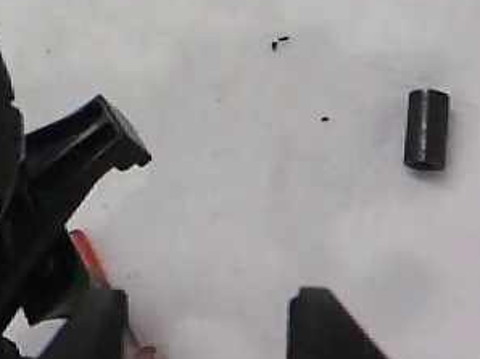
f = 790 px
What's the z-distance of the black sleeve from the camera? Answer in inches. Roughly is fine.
13

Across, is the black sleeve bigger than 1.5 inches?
no

